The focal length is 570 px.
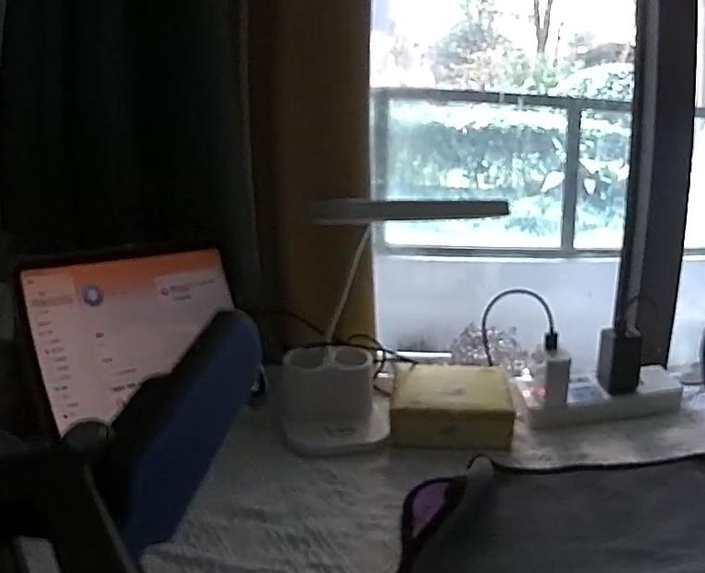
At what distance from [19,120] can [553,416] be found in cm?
67.1

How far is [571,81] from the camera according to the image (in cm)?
65.7

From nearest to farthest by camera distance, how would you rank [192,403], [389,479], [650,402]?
[192,403] < [389,479] < [650,402]

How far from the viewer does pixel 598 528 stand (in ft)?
1.283

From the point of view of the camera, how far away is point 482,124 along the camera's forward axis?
26.76 inches

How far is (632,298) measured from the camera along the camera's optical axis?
720 millimetres

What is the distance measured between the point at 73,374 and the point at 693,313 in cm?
81.5

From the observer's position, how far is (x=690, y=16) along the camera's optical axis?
1.891ft

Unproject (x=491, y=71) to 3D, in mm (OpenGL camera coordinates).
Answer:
(172, 270, -656)

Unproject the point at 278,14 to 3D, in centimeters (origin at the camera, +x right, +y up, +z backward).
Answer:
(-8.6, 27.2, -52.9)

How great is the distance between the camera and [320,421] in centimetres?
56.3

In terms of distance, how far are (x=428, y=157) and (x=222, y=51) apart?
29.9cm

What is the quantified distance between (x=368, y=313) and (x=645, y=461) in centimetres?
34.4

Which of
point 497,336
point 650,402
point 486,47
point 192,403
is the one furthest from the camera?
point 497,336

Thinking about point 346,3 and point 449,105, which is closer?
point 346,3

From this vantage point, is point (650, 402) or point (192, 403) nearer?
point (192, 403)

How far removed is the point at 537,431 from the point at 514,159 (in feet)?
1.146

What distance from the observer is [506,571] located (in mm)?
359

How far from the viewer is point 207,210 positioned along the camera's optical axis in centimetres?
59.3

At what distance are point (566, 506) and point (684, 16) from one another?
61.6 cm

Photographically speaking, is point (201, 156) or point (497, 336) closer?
point (201, 156)

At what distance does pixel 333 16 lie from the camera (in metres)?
0.521

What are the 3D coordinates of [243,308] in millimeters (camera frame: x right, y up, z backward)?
(-123, -28, -630)
